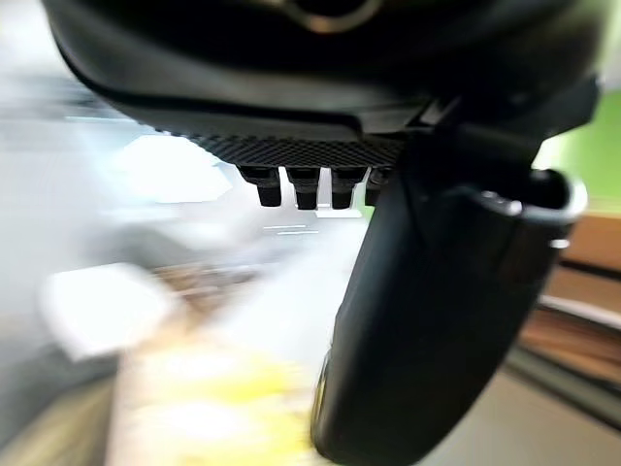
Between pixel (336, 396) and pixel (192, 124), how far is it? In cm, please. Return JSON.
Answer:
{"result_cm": 7.5}
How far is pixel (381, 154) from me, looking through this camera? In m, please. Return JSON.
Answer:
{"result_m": 0.076}
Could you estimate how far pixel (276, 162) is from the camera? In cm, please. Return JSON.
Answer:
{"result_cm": 9.2}
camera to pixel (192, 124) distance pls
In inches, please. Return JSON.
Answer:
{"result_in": 2.4}
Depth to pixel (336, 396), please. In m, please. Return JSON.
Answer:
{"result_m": 0.081}
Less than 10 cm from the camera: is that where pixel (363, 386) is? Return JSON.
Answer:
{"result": true}
